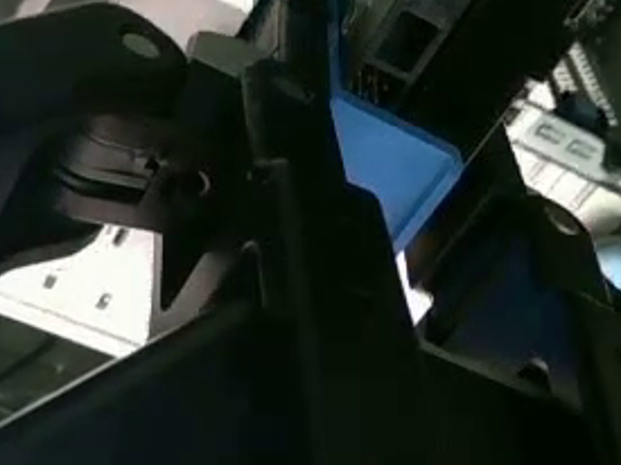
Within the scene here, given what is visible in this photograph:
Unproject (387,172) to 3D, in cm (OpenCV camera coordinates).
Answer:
(1.1, -0.8, 12.5)

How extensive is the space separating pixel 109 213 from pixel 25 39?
2.3 cm

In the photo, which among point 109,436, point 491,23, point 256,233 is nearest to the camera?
point 109,436

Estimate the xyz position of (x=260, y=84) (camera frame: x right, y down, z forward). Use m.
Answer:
(-0.007, -0.020, 0.117)

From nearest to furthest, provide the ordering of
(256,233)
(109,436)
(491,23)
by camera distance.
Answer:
(109,436) → (256,233) → (491,23)

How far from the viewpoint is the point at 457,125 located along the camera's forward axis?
0.13 meters

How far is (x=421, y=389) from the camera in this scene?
7.9 centimetres

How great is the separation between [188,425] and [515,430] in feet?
0.11

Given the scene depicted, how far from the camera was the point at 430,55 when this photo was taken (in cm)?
12.5

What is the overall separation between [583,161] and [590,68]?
0.411 ft

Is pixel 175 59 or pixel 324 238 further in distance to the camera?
pixel 175 59

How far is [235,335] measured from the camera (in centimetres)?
8.6

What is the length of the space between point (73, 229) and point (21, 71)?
22mm

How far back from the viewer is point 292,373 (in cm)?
7.8

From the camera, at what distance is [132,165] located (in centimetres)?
11.2

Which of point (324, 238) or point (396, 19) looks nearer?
point (324, 238)

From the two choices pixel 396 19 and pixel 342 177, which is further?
pixel 396 19

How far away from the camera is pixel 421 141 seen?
122 millimetres

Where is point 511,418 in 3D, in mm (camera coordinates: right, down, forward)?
(20, 18, 91)

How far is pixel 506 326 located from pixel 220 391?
0.164 feet

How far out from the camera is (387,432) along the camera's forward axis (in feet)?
0.24

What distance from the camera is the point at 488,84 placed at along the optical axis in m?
0.12
